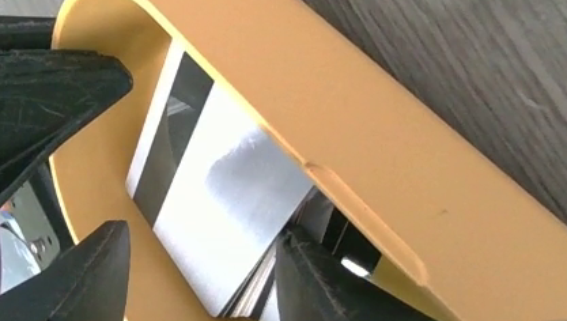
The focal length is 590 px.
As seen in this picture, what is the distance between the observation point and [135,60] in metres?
0.165

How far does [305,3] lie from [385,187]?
59 millimetres

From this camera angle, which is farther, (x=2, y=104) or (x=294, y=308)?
(x=2, y=104)

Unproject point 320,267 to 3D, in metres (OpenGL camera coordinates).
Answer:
(0.006, -0.020, -0.109)

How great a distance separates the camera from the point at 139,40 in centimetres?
15.8

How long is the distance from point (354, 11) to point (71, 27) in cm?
7.0

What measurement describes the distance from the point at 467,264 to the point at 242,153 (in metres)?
0.065

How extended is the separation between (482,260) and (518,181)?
27 mm

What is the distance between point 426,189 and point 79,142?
0.116m

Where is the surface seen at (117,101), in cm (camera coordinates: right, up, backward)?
(-4.7, 1.7, -16.3)

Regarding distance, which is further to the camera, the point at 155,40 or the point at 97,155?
the point at 97,155

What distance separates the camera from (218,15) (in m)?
0.120

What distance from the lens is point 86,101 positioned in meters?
0.157

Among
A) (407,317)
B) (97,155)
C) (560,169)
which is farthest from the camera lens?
(97,155)

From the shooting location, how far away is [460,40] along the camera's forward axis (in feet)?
0.384

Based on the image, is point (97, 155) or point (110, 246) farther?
point (97, 155)

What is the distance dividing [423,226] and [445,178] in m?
0.013

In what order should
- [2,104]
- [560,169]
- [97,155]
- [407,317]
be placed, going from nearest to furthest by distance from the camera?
[407,317]
[560,169]
[2,104]
[97,155]

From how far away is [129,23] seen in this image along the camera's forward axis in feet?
0.493

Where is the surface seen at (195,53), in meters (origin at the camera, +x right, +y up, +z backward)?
(-0.017, 0.020, -0.110)

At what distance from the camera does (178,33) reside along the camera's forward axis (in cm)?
11.2

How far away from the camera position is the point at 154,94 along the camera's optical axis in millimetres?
164

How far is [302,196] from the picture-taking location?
0.137m
